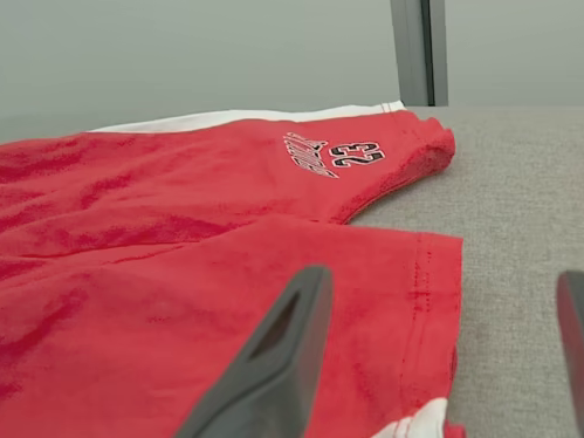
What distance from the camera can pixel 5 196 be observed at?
1.178 ft

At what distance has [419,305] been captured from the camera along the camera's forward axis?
0.204m

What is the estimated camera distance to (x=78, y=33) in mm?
891

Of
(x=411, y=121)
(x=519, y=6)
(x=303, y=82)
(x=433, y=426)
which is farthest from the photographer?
(x=303, y=82)

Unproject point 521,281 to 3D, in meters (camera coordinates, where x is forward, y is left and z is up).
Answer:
(0.238, -0.100, -0.027)

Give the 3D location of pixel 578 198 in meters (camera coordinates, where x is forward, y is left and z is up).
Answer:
(0.285, -0.153, 0.013)

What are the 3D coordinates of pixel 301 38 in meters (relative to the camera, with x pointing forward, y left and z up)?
(0.771, -0.015, 0.232)

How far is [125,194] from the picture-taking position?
1.144 feet

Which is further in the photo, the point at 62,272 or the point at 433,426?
the point at 62,272

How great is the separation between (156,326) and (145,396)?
0.032 m

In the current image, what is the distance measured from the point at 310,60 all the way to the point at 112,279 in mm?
586

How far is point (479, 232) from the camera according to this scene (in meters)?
0.275

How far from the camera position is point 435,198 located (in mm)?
311

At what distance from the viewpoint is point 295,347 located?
0.287 feet

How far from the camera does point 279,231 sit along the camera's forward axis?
25.5cm

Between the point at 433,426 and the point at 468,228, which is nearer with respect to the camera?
the point at 433,426

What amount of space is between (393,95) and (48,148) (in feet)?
1.562

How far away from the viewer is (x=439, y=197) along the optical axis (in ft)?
1.024

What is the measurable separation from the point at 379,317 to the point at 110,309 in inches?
4.28

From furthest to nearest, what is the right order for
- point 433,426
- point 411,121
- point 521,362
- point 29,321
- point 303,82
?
point 303,82 → point 411,121 → point 29,321 → point 521,362 → point 433,426

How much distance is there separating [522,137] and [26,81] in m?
0.812

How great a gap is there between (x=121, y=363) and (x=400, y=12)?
1.977ft

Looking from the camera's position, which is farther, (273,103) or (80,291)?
(273,103)
